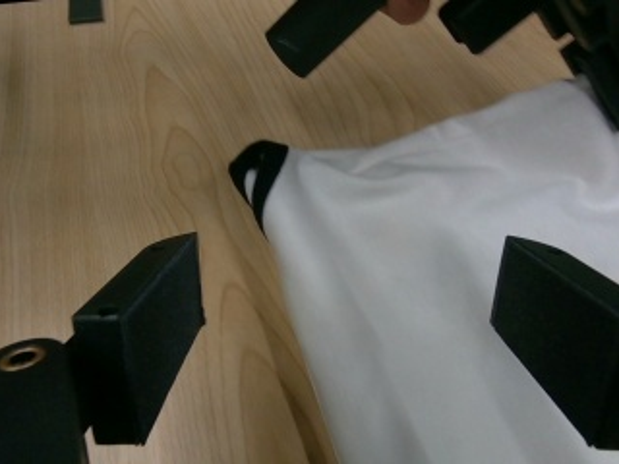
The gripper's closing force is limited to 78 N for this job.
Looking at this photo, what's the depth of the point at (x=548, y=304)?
0.080 meters.
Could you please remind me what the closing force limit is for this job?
78 N
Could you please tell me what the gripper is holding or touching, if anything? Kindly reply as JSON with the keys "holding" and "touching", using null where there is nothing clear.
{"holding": null, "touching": null}
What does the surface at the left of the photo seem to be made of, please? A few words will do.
Wood or wood-look laminate
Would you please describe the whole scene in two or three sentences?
A white piece of fabric with a black loop or trim at one corner lies on a light surface with a wood grain. Black gripper parts show at the left and right edges of the view. More dark equipment reaches in from the top, with a small patch of what looks like skin beside it.
